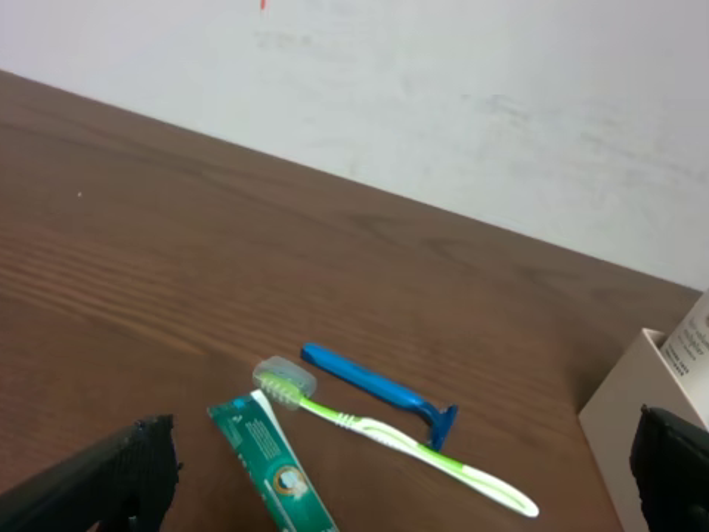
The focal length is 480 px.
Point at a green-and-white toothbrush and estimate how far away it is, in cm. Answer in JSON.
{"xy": [278, 386], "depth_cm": 29.6}
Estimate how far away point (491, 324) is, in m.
0.44
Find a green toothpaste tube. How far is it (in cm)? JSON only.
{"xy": [245, 420], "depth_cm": 27.0}
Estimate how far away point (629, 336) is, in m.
0.50
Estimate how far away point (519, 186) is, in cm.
60.1
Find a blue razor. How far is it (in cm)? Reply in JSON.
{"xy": [321, 356], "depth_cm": 32.9}
